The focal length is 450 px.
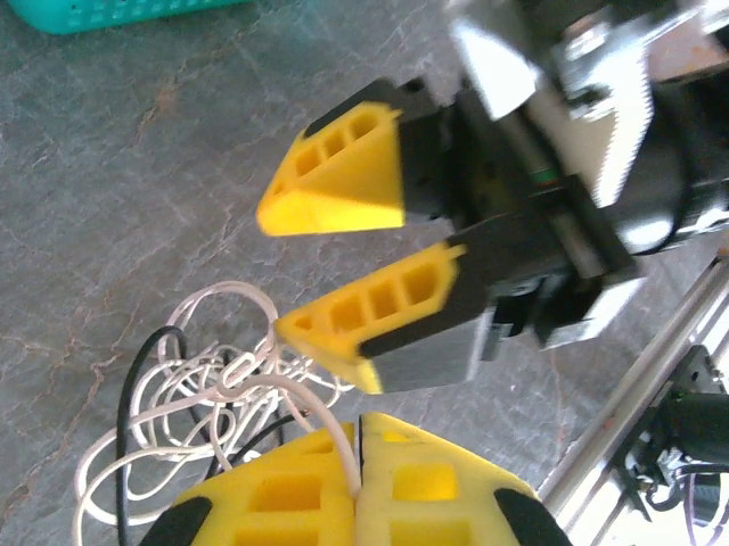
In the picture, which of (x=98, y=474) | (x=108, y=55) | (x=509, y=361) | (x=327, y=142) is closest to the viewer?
(x=327, y=142)

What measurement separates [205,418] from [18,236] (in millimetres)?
124

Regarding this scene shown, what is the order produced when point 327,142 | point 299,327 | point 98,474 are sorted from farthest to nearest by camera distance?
point 98,474, point 327,142, point 299,327

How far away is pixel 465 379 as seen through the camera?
0.148m

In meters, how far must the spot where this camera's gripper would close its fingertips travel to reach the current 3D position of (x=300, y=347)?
0.054

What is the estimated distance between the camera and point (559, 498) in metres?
0.344

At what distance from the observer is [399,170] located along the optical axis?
16.6cm

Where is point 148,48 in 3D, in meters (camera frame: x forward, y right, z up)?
(0.252, -0.119, 0.128)

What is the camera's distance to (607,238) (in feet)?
0.372

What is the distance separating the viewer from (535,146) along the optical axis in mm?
131

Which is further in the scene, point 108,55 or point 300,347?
point 108,55

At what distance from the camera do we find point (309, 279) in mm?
275

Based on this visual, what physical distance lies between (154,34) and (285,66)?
7.9 cm

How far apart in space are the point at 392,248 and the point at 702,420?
1.050ft

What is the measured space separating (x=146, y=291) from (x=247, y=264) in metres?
0.056

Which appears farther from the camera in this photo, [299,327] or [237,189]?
[237,189]

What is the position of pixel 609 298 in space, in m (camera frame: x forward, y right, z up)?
(0.115, 0.065, -0.006)

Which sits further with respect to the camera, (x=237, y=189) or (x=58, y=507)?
(x=237, y=189)

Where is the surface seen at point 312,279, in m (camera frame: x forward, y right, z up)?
(0.276, -0.028, -0.003)

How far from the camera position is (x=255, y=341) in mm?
252

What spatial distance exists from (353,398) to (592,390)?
0.772 feet

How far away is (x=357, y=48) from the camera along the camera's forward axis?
327 mm

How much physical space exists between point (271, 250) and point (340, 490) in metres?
0.214

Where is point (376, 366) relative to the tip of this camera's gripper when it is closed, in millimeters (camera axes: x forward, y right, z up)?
(31, 4, 9)

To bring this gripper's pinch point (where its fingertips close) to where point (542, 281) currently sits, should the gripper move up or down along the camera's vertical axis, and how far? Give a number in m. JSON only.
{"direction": "up", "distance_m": 0.033}

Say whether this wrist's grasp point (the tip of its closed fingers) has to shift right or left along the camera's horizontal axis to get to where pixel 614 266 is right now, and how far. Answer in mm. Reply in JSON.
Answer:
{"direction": "right", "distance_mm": 62}

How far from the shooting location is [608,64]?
8.8 centimetres
